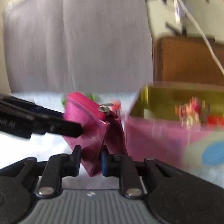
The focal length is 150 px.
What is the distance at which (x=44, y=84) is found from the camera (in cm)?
65.2

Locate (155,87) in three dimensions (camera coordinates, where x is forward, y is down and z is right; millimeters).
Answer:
(443, -75, 136)

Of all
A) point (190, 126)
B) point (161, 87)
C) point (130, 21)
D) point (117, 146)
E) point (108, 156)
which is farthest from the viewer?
point (130, 21)

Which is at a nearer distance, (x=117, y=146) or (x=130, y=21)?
(x=117, y=146)

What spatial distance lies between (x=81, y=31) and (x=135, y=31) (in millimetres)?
217

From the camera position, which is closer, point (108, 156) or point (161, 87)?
point (108, 156)

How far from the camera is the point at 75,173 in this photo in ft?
0.283

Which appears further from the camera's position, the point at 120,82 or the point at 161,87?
the point at 120,82

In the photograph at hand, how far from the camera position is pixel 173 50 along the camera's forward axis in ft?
1.546

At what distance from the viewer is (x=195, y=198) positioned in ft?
0.160

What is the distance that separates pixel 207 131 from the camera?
151 millimetres

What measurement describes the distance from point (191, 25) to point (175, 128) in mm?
505

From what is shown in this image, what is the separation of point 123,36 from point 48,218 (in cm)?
58.0

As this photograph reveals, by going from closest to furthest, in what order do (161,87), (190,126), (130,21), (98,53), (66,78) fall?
(190,126), (161,87), (130,21), (98,53), (66,78)

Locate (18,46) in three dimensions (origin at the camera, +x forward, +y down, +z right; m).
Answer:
(0.601, -0.348, -0.474)

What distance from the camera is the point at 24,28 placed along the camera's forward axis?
1.840ft

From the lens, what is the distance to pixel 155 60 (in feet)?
1.673

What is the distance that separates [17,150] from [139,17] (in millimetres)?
574

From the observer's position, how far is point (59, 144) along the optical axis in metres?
0.255

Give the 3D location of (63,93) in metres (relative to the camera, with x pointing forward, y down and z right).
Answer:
(0.647, -0.086, -0.218)

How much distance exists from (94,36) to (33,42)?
1.011 feet

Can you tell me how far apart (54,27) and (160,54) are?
0.454 meters

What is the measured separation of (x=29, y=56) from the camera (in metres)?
0.613
